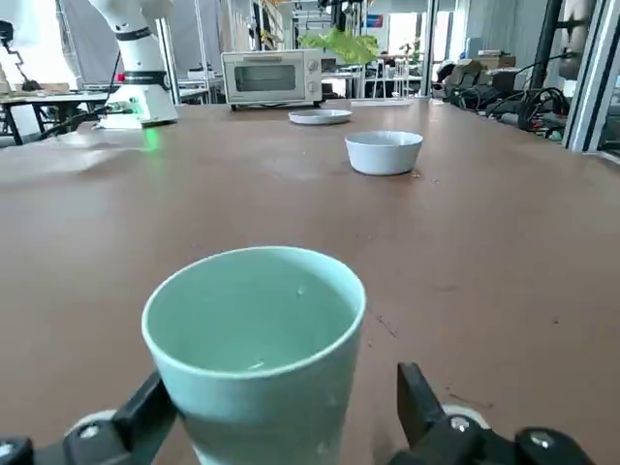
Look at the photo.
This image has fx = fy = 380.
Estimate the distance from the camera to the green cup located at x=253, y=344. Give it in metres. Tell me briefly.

0.163 metres from the camera.

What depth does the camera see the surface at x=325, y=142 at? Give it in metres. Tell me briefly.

Roughly 0.799 metres.

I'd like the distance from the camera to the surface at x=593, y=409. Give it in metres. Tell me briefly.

Looks like 0.181 metres.

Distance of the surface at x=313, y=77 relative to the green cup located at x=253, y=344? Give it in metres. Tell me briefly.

roughly 1.368 metres

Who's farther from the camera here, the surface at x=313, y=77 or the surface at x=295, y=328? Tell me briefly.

Probably the surface at x=313, y=77.

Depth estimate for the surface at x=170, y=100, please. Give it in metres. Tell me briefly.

Around 1.136 metres.

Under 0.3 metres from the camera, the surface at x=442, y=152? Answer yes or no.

No

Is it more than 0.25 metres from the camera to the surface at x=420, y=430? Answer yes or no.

No

